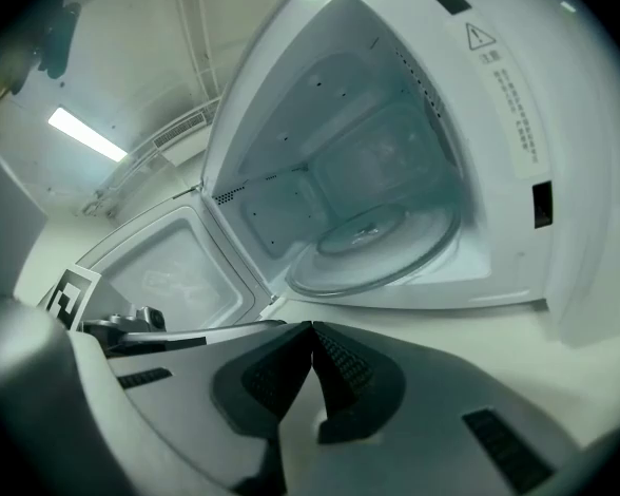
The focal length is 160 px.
### How far off is the spot at pixel <259, 153> from the spot at pixel <415, 321>? Give it in cm. Answer in a sentence.
Measured in 3D, the distance from the spot at pixel <415, 321> to the spot at pixel <259, 153> is 27.9 cm.

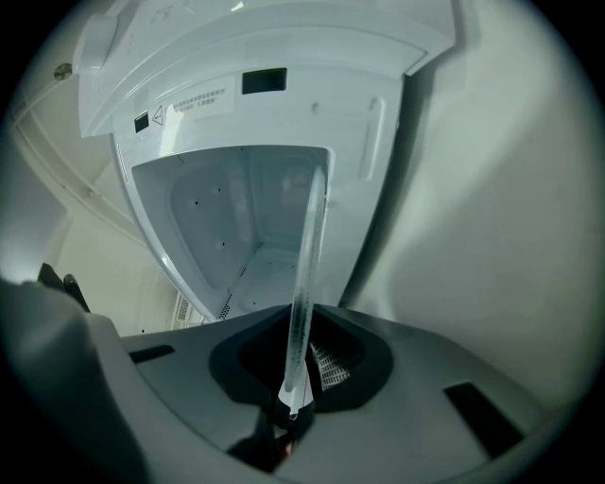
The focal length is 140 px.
### How far off is the spot at pixel <197, 250> from the spot at pixel <416, 158>? Give it in cm. Answer in a sentence.
Measured in 3D, the distance from the spot at pixel <416, 158> to the spot at pixel <197, 250> is 27.2 cm.

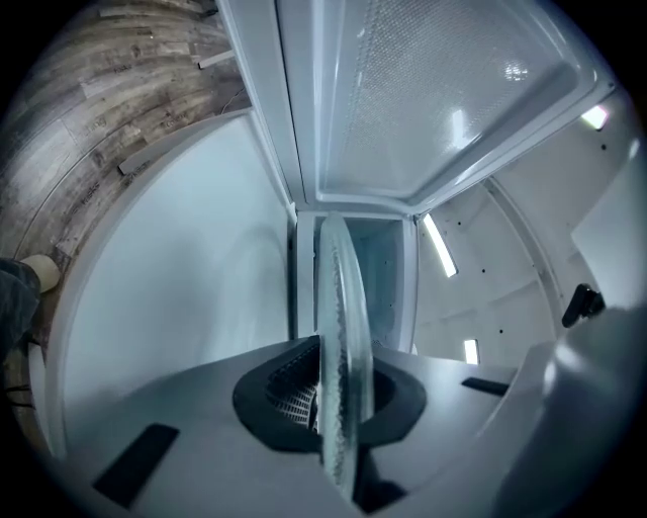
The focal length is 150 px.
### How far off is the spot at pixel <333, 144> from the spot at pixel <311, 301>? Give it in cm. Answer in a sentence.
Measured in 3D, the distance from the spot at pixel <311, 301> to the spot at pixel <333, 144> is 22.7 cm.

